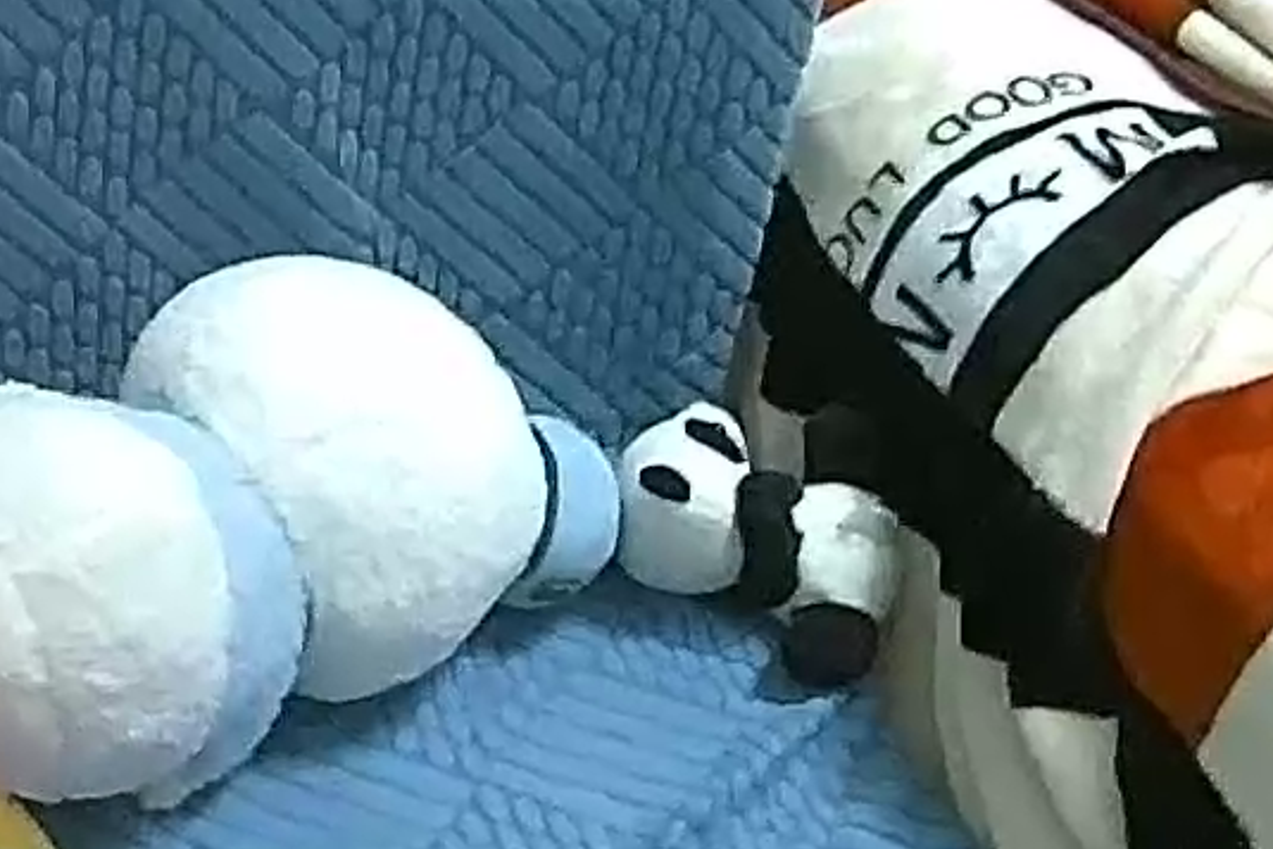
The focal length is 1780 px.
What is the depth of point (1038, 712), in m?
0.564
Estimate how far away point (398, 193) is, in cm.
62.1
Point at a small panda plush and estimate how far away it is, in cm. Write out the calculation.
Location: (707, 522)
Edges: (621, 455), (884, 618)
Apparent span = sqrt((884 - 621)**2 + (618 - 455)**2) = 309 px
Actual span ~ 11.3 cm
Distance = focal length * actual span / apparent span = 1780 * 11.3 / 309 = 65.1 cm
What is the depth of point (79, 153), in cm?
56.8
